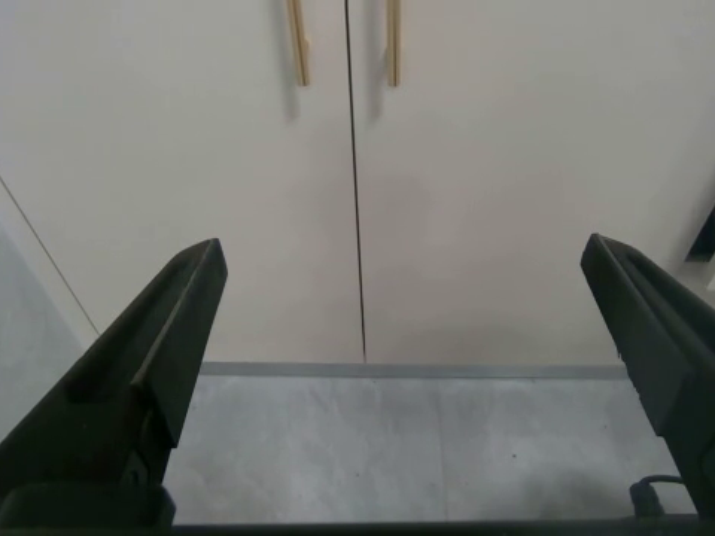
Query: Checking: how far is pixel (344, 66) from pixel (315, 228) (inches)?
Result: Just about 7.6in.
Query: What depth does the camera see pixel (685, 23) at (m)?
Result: That's 0.408m.
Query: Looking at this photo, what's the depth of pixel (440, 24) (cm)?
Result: Roughly 41.5cm.
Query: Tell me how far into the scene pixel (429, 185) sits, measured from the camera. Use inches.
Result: Pixel (429, 185) sits about 20.8in away.
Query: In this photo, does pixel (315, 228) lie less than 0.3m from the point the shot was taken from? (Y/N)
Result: N
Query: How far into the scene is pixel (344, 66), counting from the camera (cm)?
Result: 44.1cm, roughly.
